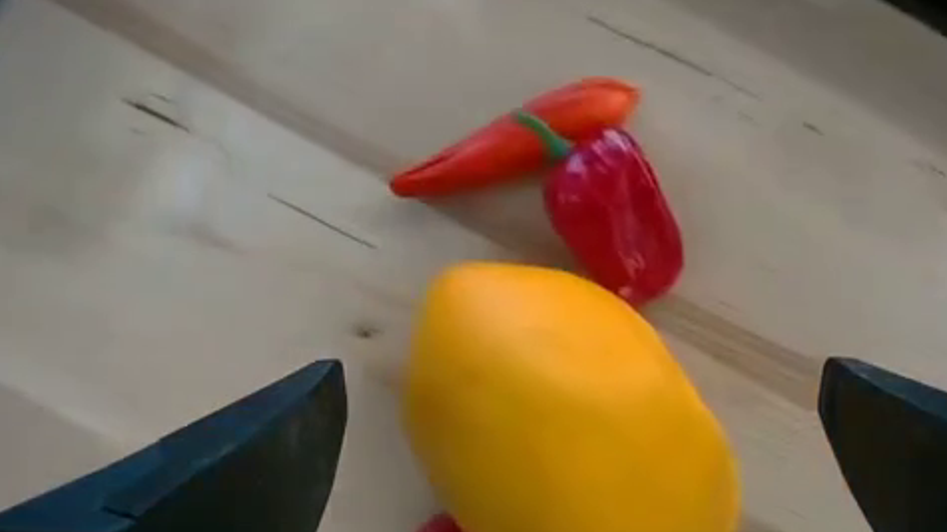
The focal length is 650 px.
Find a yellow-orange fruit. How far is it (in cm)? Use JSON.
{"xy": [571, 445], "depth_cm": 10.4}
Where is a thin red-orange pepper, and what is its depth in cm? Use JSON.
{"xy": [513, 142], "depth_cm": 14.2}
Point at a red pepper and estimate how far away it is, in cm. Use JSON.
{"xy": [613, 212], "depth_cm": 13.6}
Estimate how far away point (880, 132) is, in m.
0.154
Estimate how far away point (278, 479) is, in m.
0.083
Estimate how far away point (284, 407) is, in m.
0.085
